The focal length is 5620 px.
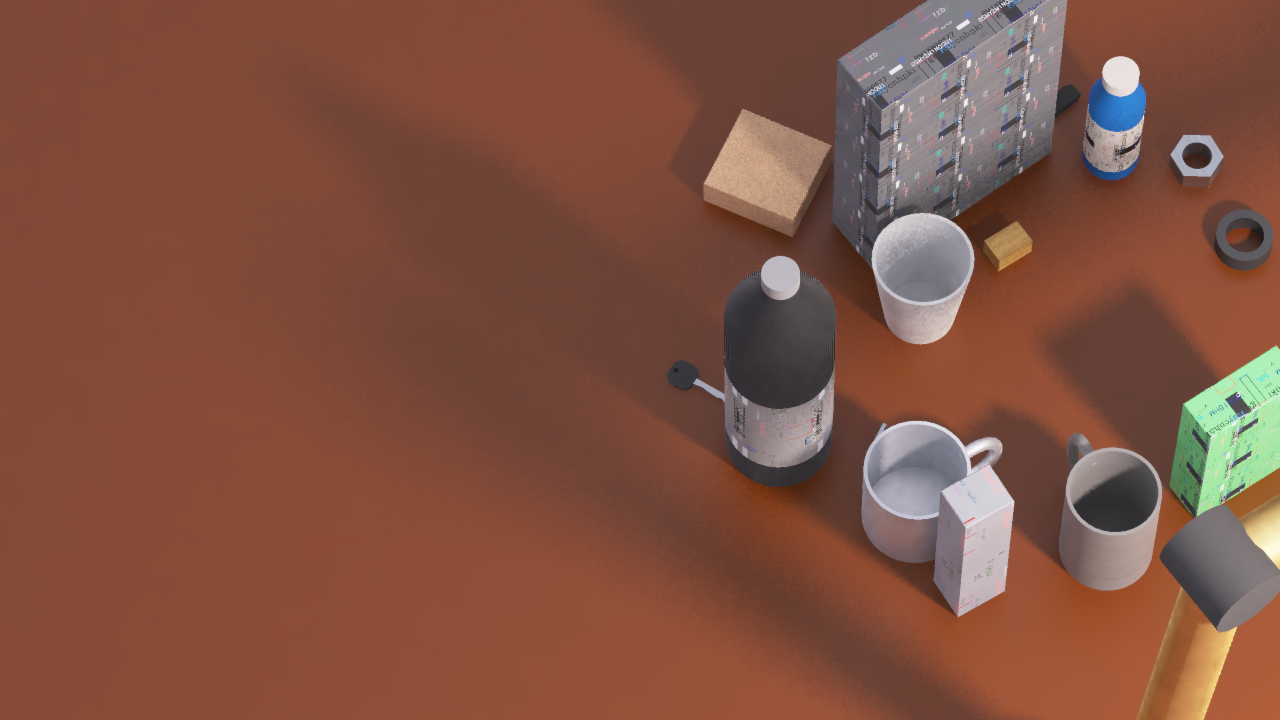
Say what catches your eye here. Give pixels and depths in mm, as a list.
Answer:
- nut (1197, 147): 4708 mm
- box (943, 110): 4494 mm

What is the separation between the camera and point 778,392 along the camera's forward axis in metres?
4.43

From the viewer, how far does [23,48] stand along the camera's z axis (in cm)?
478.0

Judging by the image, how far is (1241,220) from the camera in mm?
4676

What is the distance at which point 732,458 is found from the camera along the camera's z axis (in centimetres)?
459.9

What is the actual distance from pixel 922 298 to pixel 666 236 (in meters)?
0.22

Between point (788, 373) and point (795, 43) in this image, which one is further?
point (795, 43)

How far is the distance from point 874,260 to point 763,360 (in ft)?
0.73

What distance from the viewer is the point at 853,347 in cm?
464.9

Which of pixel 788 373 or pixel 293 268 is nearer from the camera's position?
pixel 788 373

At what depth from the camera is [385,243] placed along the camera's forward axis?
469.6cm

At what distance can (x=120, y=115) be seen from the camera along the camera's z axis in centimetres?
475.1

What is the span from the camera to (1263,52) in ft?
15.61

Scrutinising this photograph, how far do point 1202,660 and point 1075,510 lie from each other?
1.266 ft

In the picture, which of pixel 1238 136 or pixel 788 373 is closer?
pixel 788 373

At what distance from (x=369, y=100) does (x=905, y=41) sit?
0.54 metres

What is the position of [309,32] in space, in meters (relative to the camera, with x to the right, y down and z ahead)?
(-0.281, -0.278, 4.781)

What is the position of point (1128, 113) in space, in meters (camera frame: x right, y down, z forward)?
(0.400, -0.202, 4.609)
